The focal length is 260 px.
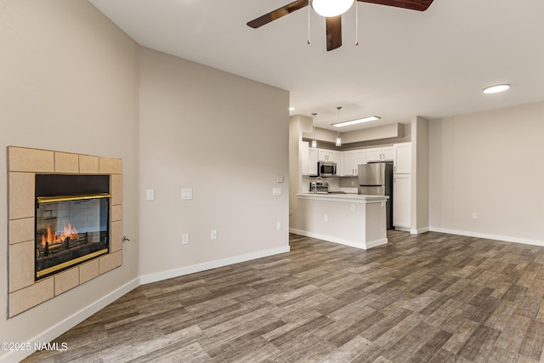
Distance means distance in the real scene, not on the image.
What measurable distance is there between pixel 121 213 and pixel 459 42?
13.2ft

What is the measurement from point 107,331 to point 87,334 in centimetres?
14

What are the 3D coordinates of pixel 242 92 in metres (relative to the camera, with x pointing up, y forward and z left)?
(1.32, 3.81, 0.43)

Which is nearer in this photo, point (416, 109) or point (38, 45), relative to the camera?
point (38, 45)

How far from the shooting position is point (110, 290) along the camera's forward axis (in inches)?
99.9

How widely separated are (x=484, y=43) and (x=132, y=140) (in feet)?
13.0

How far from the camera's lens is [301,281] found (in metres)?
3.11

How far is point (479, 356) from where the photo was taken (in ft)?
5.90

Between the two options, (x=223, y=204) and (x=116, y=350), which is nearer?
(x=116, y=350)

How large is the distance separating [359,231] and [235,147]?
271 centimetres

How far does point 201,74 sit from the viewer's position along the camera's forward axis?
11.1 ft

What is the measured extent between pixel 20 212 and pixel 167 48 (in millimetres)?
2203

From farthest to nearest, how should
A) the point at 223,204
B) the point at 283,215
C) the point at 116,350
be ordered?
the point at 283,215
the point at 223,204
the point at 116,350

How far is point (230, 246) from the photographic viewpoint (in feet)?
12.2

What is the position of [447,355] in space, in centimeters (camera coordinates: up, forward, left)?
(-122, 180, -122)

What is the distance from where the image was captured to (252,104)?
3.92m

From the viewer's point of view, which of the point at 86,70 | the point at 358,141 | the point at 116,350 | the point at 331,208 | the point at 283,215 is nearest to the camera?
the point at 116,350

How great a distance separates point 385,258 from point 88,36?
179 inches

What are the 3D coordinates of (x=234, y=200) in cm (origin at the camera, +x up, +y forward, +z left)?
(-27, 374, 55)

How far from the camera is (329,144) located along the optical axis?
768 centimetres

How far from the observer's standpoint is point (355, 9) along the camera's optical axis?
7.45 ft

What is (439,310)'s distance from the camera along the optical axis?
243 cm

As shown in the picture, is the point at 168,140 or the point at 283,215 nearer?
the point at 168,140
